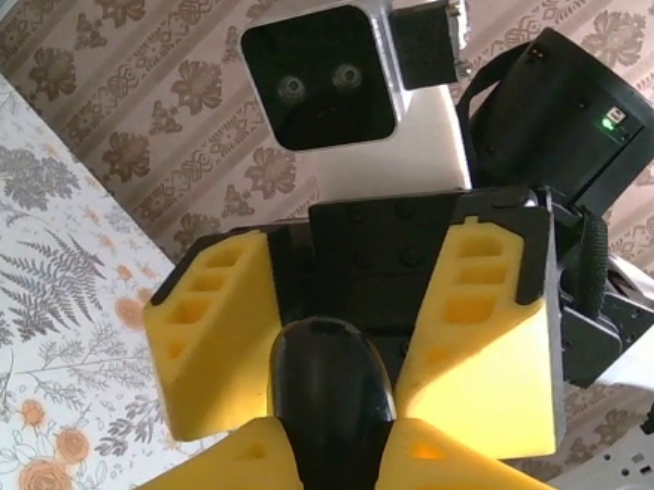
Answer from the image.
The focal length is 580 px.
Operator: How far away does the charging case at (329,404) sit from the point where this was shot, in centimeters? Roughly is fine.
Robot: Approximately 9 centimeters
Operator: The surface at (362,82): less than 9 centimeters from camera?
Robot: No
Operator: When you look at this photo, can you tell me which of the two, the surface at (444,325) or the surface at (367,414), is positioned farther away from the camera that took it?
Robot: The surface at (444,325)
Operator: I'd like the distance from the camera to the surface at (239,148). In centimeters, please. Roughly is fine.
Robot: Approximately 74 centimeters
